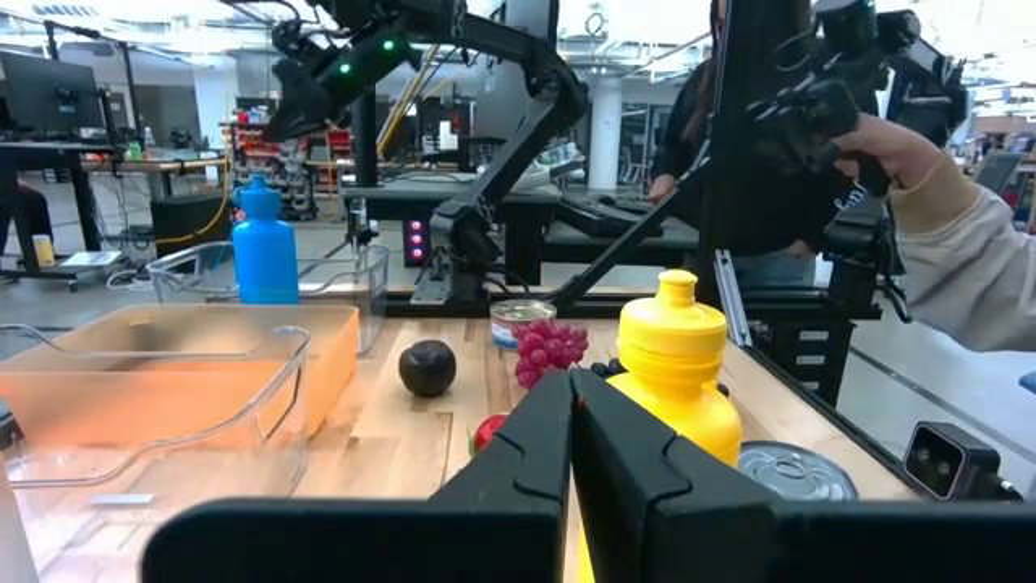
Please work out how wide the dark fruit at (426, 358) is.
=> About 2.2 inches.
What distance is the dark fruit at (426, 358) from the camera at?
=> About 20.6 inches.
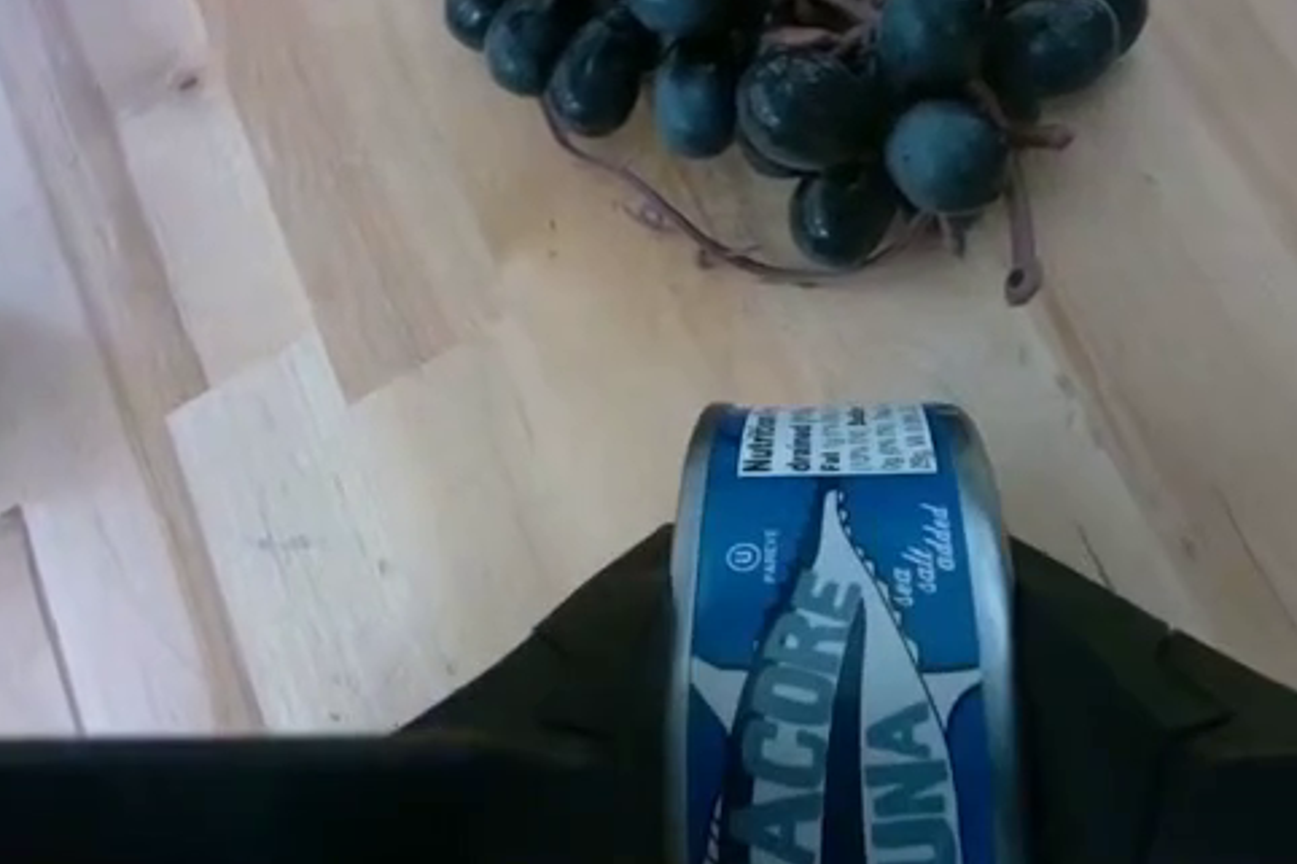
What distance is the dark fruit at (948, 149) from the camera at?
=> About 5.0 inches.
